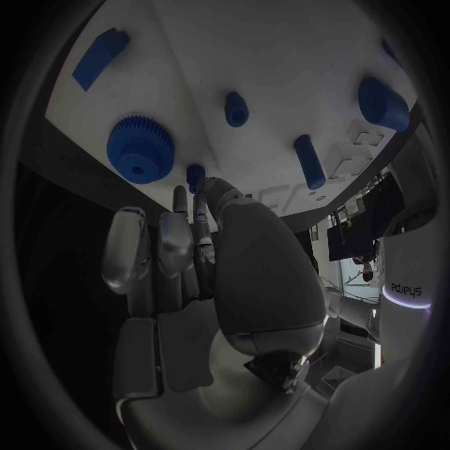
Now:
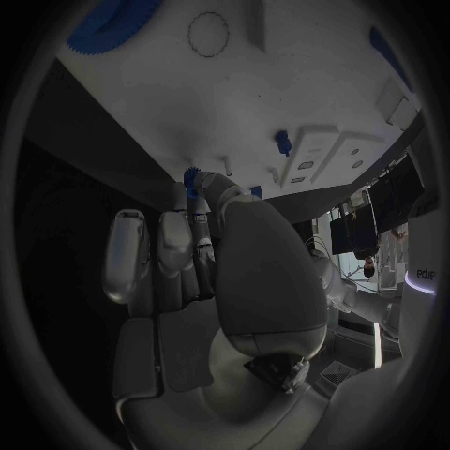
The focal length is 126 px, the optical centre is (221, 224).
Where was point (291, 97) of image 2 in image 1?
[247, 181]
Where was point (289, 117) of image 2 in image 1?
[250, 188]
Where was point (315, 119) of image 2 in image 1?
[269, 185]
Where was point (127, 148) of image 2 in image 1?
[153, 205]
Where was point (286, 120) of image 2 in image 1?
[248, 190]
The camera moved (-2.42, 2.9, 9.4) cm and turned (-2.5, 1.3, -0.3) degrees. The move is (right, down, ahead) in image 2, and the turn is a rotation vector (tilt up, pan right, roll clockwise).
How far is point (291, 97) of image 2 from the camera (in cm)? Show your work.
Match in image 1: (247, 181)
Lens distortion: too large to triangulate
Estimated depth ~ 7.4 cm
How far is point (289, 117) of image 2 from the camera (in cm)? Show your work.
Match in image 1: (250, 188)
Lens distortion: too large to triangulate
Estimated depth ~ 9.3 cm
